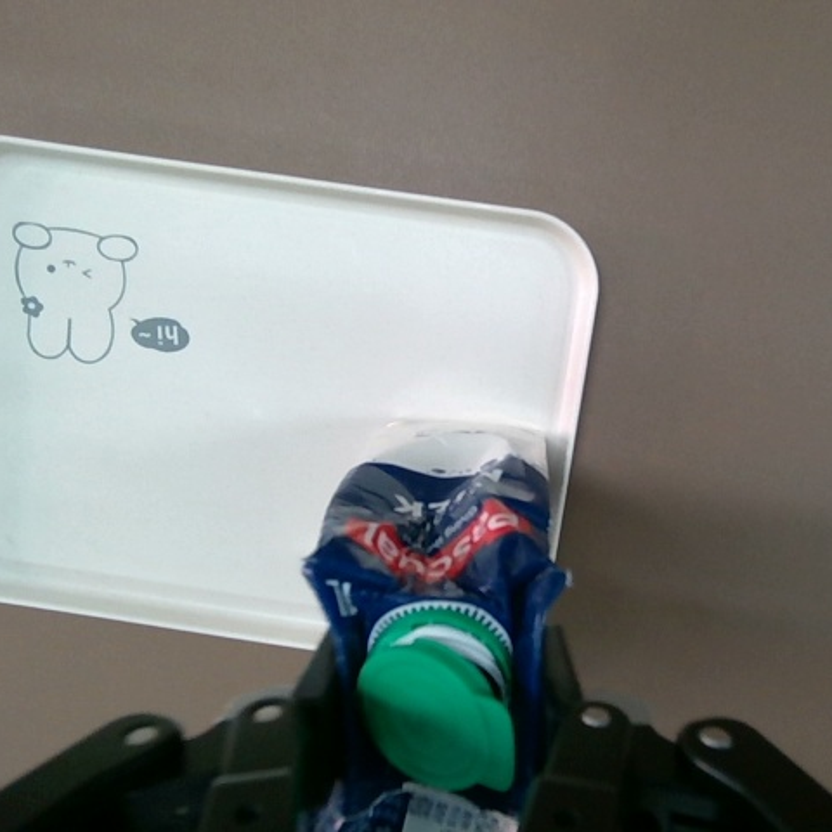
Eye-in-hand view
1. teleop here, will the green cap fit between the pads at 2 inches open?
Yep.
